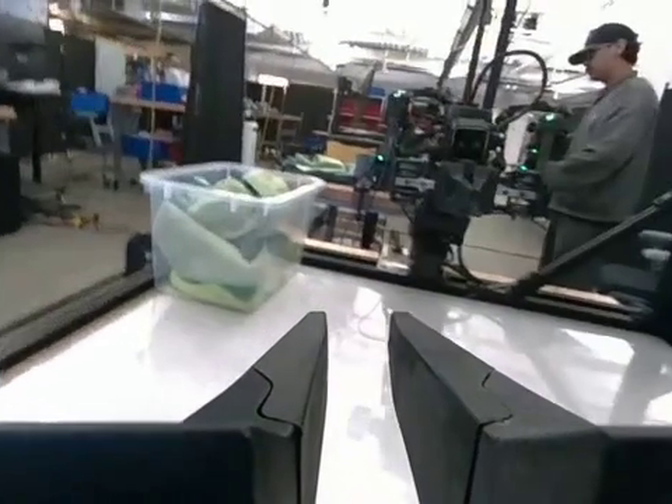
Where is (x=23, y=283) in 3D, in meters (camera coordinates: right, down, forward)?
(-1.826, 0.184, 2.562)

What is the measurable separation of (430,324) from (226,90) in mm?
3311

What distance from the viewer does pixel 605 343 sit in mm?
654

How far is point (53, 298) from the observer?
243.0 cm

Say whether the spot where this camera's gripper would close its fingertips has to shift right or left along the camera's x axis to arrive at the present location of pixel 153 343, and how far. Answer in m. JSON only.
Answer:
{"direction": "left", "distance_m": 0.203}

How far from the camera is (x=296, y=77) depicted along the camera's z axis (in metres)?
4.349

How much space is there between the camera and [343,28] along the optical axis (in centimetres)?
413.8

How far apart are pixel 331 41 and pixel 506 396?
4.579m

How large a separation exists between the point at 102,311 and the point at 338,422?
313mm

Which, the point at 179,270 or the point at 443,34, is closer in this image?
the point at 179,270

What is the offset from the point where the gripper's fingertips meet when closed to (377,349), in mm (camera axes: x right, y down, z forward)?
(42, 95, 429)

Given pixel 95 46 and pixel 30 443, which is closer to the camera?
pixel 30 443

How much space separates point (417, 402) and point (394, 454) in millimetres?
322

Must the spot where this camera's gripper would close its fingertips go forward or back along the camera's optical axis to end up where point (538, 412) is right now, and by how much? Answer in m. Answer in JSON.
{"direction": "back", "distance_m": 0.048}

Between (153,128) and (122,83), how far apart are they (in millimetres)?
489

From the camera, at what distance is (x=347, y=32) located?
4143mm

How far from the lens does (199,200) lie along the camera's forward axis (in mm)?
554

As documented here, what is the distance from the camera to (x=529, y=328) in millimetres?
671

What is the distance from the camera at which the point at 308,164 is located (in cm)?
205.8

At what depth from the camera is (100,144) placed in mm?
4310

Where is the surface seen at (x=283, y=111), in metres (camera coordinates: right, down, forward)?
(-0.520, -1.383, 4.452)

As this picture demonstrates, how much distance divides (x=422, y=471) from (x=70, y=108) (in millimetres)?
4750

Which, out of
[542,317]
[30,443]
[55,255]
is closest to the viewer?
[30,443]

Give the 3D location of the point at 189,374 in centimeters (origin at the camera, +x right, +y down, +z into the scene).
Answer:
(-14.3, 11.9, 43.5)

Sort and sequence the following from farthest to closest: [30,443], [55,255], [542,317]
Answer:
[55,255], [542,317], [30,443]

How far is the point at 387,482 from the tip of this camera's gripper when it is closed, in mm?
278

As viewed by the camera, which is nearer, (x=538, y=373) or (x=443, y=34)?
(x=538, y=373)
